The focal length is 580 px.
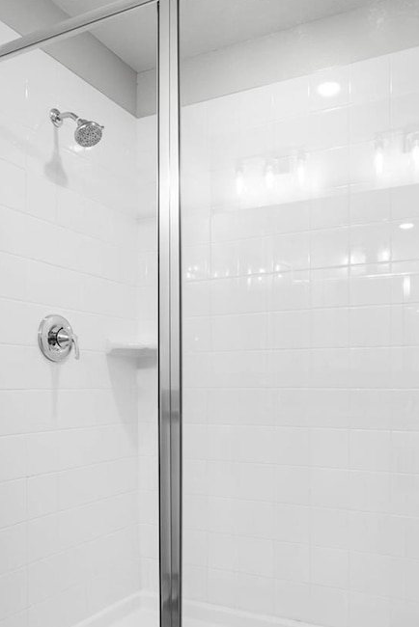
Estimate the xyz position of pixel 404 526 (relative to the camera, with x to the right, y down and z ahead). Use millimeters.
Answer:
(577, 631, 1661)

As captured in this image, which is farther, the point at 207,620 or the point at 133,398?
the point at 133,398

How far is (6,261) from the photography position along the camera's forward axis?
180 centimetres

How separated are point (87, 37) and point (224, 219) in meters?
0.62

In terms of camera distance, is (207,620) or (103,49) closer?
(207,620)

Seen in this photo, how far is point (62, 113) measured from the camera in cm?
193

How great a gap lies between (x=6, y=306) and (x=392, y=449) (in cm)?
124

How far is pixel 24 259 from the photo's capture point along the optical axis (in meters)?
1.84

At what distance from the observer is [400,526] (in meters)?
1.67

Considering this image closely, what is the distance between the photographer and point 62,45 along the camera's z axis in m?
1.76

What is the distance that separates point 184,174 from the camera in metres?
1.40

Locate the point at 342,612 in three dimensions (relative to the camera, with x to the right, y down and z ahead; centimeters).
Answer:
(41, 91, 169)

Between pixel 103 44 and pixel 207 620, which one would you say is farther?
pixel 103 44

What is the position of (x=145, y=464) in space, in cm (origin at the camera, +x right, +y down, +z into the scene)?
(-20, 46, 174)

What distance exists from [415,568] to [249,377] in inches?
29.3

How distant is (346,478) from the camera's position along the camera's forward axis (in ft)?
5.73

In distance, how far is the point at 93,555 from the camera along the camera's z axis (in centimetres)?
185

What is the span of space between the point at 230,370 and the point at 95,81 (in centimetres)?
97

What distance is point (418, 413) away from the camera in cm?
165

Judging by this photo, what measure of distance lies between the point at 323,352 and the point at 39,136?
1120 mm

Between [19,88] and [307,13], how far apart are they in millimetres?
873
